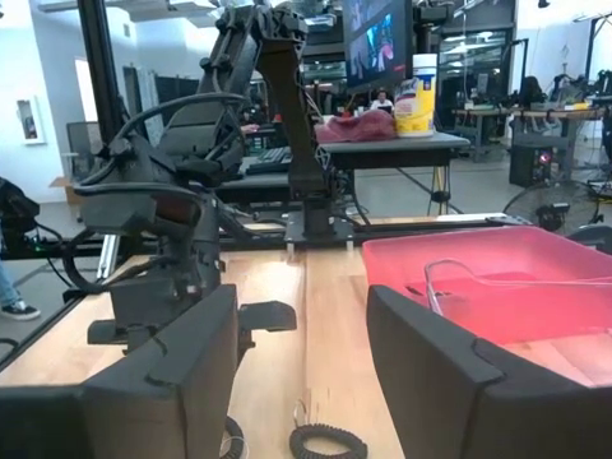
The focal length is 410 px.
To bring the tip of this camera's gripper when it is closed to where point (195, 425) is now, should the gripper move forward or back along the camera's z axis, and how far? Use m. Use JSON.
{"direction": "back", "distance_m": 0.046}

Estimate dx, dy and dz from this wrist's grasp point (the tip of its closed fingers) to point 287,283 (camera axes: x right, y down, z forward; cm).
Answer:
(-2.9, 6.3, 51.2)

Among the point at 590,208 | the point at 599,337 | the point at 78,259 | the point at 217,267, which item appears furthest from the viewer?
the point at 590,208

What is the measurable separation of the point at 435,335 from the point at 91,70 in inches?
30.21

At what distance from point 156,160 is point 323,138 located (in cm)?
89.1

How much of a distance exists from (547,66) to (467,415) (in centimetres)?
572.5

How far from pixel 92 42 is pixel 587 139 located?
444.2cm

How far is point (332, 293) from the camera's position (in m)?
0.583

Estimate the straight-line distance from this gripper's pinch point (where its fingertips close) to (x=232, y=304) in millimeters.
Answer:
24

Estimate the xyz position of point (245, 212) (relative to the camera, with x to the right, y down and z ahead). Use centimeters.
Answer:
(-16.6, -4.6, 110.6)

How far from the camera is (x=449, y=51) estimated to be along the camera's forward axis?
5.099 m

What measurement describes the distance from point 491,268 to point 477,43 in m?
5.246

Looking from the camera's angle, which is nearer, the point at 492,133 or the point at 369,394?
the point at 369,394

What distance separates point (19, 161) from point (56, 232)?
14.788 feet

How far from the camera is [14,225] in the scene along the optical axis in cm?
75.6

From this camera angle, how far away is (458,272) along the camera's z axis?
2.034 ft

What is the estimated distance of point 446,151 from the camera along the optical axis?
42.06 inches

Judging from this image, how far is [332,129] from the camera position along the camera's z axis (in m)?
1.157

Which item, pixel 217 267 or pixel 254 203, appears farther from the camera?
pixel 254 203

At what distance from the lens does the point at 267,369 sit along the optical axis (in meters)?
0.419

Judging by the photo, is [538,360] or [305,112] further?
[305,112]

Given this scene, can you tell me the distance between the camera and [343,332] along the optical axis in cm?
48.5

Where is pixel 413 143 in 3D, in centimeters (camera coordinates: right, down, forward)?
(26.7, -21.6, 106.5)

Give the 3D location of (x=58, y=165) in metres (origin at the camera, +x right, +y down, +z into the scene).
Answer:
(-2.855, -0.742, 4.486)

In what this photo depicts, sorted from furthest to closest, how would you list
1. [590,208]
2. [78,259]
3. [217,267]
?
1. [590,208]
2. [78,259]
3. [217,267]

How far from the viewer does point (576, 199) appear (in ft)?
9.733

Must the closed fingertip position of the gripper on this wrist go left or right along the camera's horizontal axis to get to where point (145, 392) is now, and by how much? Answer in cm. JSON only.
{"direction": "left", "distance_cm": 2.2}
